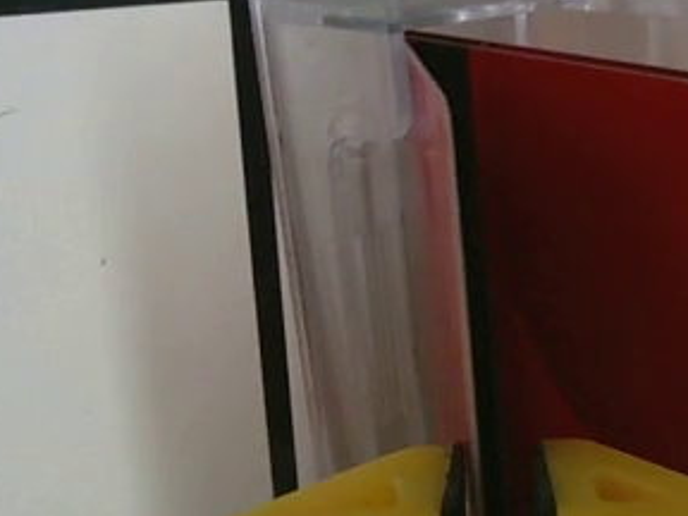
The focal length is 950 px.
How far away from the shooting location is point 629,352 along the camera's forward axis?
3.85 inches

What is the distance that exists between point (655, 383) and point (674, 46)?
7.3 cm

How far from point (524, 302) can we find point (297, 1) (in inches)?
1.88

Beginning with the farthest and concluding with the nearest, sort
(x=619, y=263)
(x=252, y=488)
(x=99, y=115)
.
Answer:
(x=252, y=488) → (x=99, y=115) → (x=619, y=263)

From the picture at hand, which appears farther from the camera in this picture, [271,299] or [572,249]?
[271,299]

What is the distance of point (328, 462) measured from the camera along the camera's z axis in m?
0.147

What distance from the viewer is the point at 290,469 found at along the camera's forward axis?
146 mm

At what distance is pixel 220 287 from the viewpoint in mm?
133

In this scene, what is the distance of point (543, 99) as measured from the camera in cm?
9.7

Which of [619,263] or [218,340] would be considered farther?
[218,340]

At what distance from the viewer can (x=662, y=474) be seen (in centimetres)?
8.1

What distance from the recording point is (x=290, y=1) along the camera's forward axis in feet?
0.394

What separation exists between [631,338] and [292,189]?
5.3 centimetres

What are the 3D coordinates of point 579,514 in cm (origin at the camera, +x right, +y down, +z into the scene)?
(1.9, 2.0, 7.5)

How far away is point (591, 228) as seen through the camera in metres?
0.097

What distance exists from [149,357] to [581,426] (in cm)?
5.8

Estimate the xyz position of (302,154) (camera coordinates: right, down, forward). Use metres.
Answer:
(-0.005, -0.014, 0.128)
